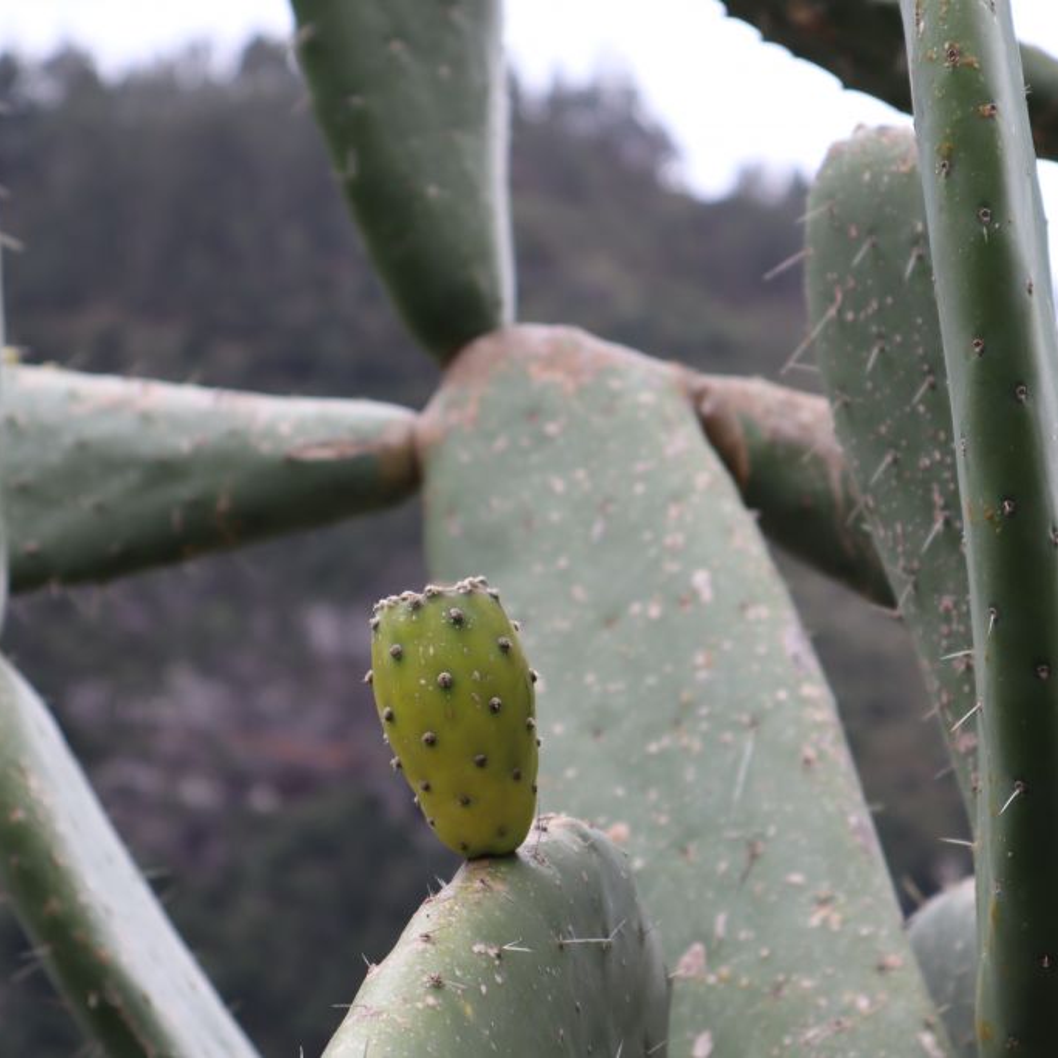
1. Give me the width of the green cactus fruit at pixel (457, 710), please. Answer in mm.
43 millimetres
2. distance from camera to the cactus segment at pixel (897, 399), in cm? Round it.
106 centimetres
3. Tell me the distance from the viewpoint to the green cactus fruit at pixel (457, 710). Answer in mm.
914 millimetres
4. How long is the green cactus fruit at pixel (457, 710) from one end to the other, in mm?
78 millimetres
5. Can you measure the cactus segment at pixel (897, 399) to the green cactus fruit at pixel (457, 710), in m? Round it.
0.22 metres
